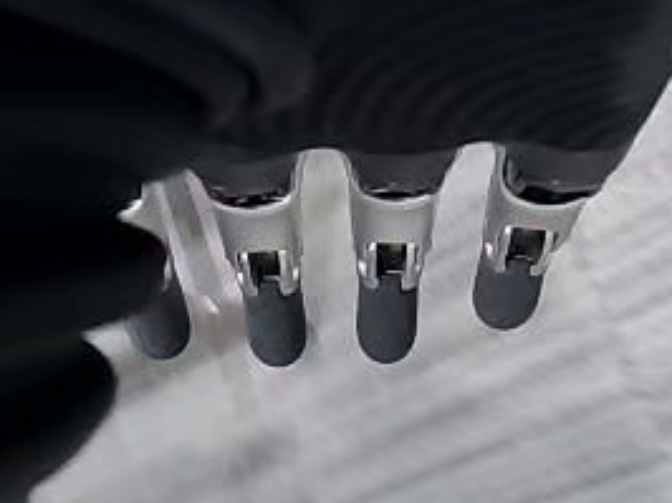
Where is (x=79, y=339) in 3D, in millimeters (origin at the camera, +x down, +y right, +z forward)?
(8, -22, 67)

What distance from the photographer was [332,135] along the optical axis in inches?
3.43

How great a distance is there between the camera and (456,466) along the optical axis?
717 millimetres

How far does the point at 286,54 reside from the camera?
0.071 metres

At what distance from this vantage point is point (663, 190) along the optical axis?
2.071ft

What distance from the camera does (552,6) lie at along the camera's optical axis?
0.073 m

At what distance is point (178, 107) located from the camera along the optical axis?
0.067 metres

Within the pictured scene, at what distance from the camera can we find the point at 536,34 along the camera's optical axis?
7.6cm

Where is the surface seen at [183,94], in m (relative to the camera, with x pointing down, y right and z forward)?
(-0.012, -0.012, 0.067)

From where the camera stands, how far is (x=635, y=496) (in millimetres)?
627

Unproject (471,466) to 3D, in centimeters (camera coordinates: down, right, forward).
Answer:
(19.7, 12.5, 70.8)

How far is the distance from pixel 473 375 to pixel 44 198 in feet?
2.221

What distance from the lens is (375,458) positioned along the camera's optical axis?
2.520 ft

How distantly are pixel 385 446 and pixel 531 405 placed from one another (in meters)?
0.159

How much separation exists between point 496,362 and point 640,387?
125 mm
